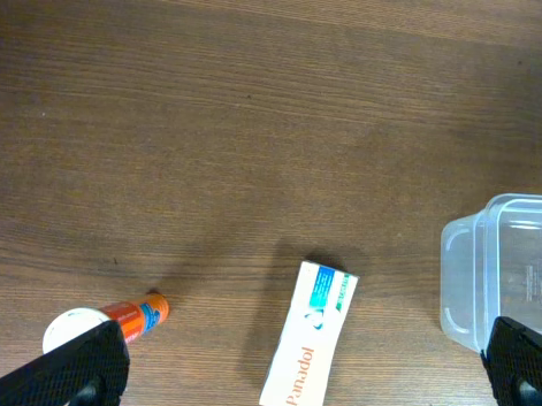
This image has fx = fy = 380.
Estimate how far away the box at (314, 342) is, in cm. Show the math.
Real size ≈ 4.5 cm
Opposite edges: (282, 332), (334, 348)
Apparent size = √((334 - 282)² + (348 - 332)²) = 54 px
Depth = focal length × real size / apparent size = 380 × 4.5 / 54 = 31.7 cm
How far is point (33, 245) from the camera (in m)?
0.320
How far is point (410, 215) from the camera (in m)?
0.366
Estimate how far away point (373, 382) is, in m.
0.338
